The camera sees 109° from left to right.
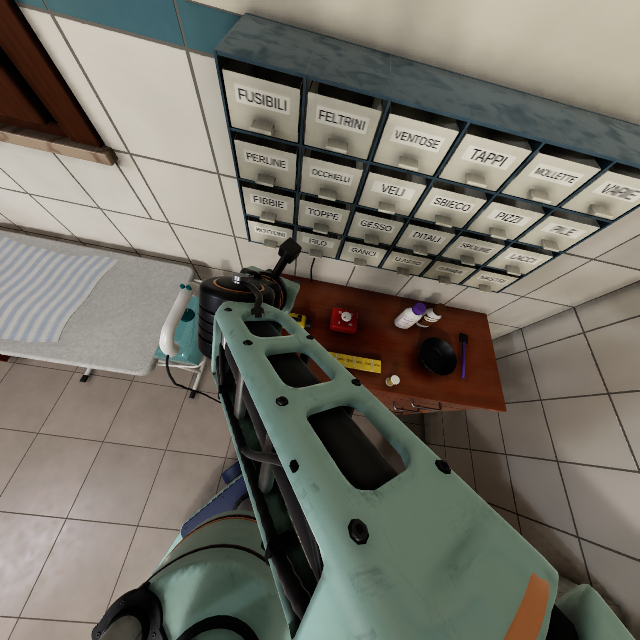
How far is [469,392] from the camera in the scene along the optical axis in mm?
771

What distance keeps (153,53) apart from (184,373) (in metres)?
1.460

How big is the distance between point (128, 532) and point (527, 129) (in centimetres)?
195.4

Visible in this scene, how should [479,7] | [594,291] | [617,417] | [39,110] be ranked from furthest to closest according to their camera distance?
1. [594,291]
2. [617,417]
3. [39,110]
4. [479,7]

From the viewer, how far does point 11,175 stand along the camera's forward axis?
621 mm

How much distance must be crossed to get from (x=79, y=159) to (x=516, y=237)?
0.989 m

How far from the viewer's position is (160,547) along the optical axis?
1117mm

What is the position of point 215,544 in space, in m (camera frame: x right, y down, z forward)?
(-0.199, 0.426, 0.434)

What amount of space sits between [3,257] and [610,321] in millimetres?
1890

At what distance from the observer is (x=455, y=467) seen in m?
1.213

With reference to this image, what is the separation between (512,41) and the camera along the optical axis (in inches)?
12.32

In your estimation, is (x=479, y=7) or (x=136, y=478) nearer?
(x=479, y=7)

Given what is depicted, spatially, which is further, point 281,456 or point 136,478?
point 136,478

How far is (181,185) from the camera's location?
1.902 feet

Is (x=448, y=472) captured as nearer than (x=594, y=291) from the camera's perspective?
Yes

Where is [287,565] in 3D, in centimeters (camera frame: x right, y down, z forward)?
(-1.3, 10.0, 9.3)

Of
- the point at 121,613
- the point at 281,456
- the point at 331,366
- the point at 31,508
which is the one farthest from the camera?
the point at 31,508

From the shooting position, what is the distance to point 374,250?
50.5 cm

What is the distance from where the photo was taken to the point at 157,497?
1.191 metres

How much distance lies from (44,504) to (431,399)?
1868mm

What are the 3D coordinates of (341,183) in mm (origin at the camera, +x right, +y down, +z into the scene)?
(36, -226, 379)

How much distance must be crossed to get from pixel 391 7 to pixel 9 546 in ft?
7.303

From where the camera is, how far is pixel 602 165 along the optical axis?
0.316m
